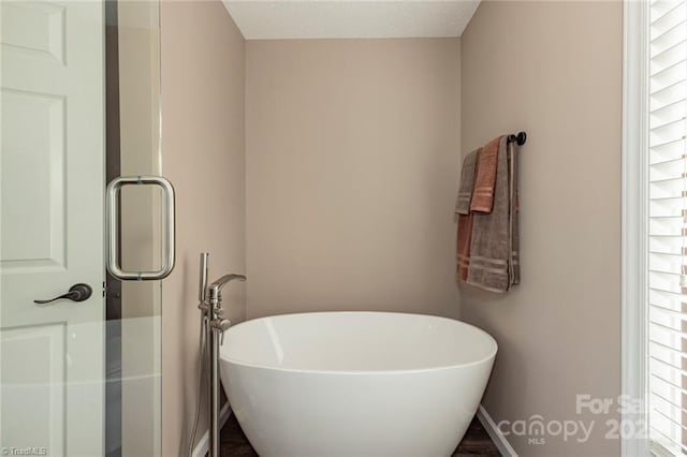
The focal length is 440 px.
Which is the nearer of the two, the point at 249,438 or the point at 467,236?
the point at 249,438

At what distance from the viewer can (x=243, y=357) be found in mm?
2236

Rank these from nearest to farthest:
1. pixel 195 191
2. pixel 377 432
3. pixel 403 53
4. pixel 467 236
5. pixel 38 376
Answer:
pixel 38 376 → pixel 377 432 → pixel 195 191 → pixel 467 236 → pixel 403 53

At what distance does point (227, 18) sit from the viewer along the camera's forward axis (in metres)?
2.53

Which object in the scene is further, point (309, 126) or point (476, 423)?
point (309, 126)

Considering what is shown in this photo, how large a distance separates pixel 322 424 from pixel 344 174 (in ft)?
5.59

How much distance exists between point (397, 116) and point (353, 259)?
3.28 ft

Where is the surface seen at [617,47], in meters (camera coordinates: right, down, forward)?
(0.79, -0.52, 1.25)

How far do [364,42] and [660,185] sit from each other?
2212 millimetres

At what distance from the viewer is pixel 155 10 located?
117cm

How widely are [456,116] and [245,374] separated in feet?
7.00

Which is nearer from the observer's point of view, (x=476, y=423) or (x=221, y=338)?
(x=221, y=338)

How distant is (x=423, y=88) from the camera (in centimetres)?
291

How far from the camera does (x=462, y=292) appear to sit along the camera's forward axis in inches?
112

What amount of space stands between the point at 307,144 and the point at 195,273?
127cm

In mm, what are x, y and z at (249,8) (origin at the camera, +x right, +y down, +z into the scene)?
(-537, -1262, 2502)

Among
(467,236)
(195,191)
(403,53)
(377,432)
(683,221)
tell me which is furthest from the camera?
(403,53)

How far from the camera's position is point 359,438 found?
1.63 meters

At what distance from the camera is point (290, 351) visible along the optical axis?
2.55 meters

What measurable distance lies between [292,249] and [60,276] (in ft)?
6.76

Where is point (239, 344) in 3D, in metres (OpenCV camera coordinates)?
(-0.53, 0.60, 2.24)

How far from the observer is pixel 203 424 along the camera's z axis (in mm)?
2098

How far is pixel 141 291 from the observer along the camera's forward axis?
3.63ft
